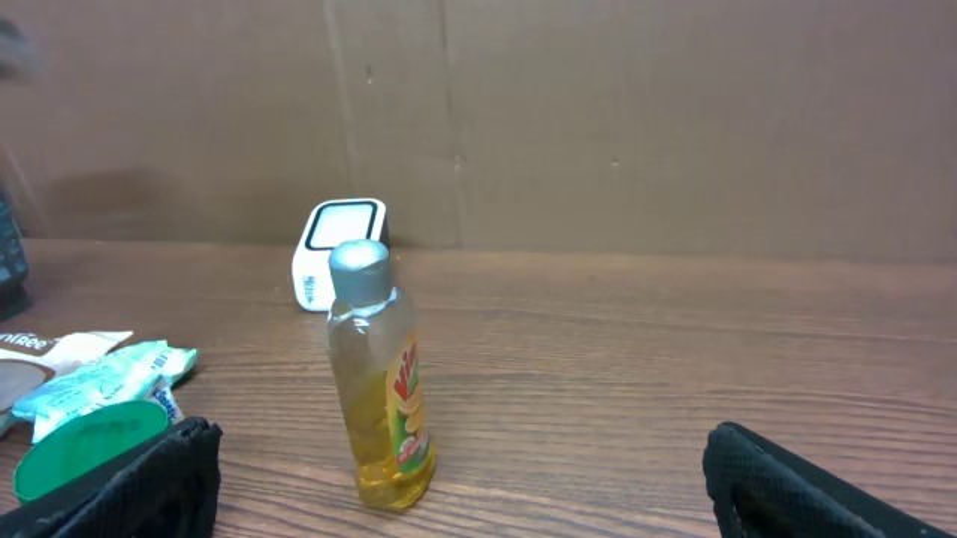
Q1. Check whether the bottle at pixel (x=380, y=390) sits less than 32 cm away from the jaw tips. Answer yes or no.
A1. Yes.

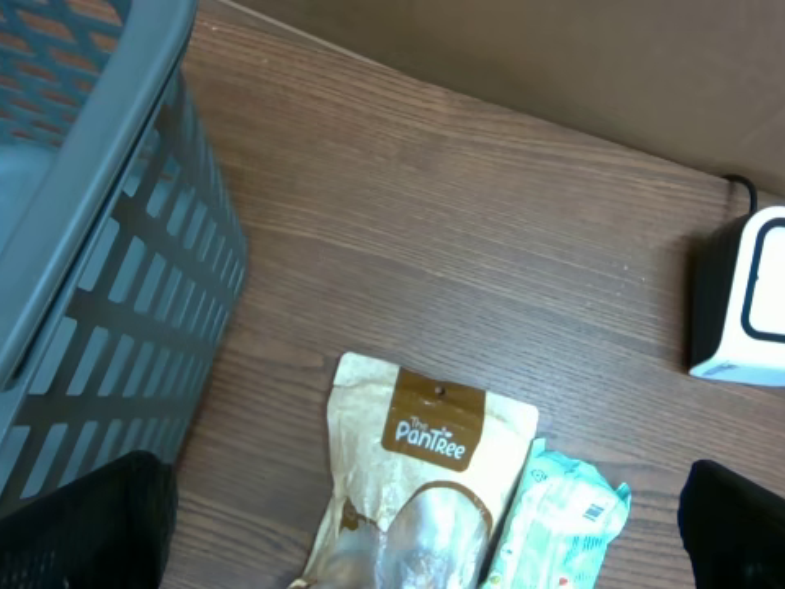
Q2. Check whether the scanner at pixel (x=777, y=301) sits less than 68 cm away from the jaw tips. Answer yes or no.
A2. Yes.

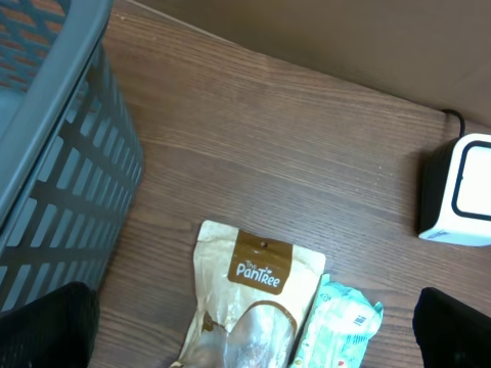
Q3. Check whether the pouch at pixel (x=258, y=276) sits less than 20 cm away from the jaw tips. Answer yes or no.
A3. No.

